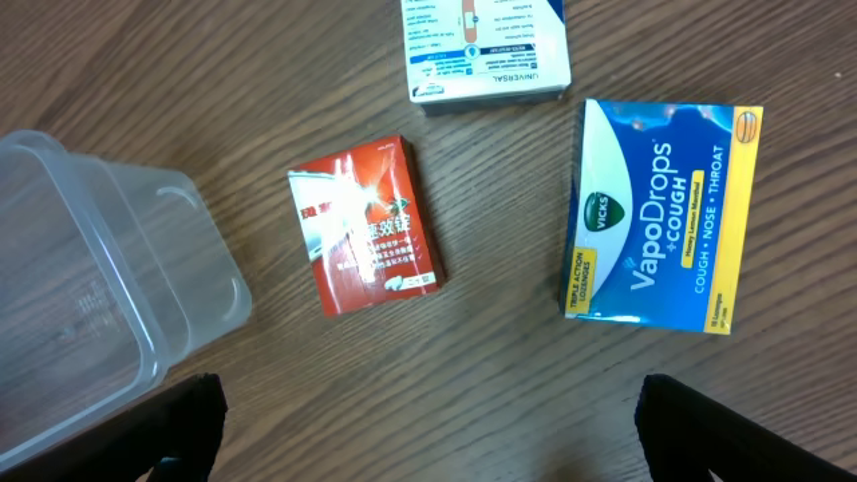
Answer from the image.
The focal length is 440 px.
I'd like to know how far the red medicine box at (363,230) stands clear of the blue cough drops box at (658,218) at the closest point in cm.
6
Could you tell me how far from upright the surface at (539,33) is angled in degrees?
86
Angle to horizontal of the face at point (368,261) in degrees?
2
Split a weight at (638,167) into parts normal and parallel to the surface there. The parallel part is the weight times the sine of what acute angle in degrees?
3
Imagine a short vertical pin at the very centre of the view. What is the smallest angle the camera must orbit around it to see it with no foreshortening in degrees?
78
